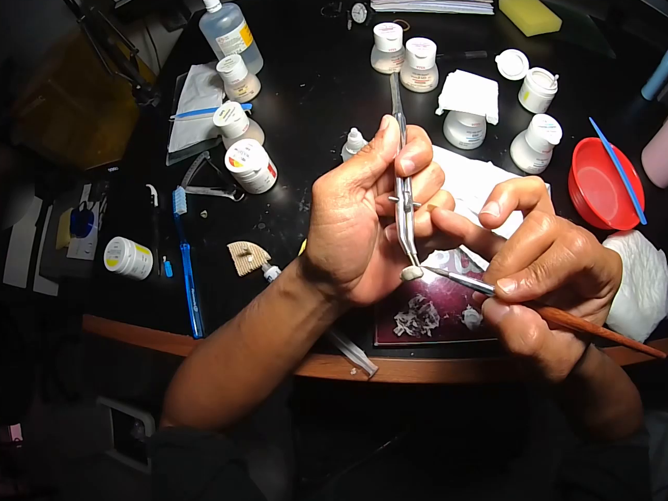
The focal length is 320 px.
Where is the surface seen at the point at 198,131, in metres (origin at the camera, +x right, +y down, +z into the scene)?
(-0.185, -0.163, 0.386)

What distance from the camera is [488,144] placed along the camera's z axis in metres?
0.328

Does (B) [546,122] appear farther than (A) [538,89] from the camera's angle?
No

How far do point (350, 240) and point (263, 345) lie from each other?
0.111 m

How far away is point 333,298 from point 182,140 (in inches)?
13.20

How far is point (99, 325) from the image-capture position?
35.4 cm

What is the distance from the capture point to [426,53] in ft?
1.021

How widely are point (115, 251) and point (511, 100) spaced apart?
0.536 meters

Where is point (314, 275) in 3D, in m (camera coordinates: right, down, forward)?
(-0.012, 0.015, 0.196)

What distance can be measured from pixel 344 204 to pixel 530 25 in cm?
49.8

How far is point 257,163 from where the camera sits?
0.312 m

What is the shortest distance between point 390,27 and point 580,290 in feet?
1.201

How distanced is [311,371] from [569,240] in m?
0.250

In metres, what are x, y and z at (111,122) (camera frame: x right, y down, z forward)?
(-0.492, -0.286, 0.536)

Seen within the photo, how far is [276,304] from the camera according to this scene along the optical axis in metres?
0.219

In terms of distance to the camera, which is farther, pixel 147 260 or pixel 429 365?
pixel 147 260

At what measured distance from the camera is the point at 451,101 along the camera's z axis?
27.7 centimetres

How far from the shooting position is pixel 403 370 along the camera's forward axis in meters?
0.276

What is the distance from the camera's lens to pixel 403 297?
11.42 inches

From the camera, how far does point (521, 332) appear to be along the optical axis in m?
0.121
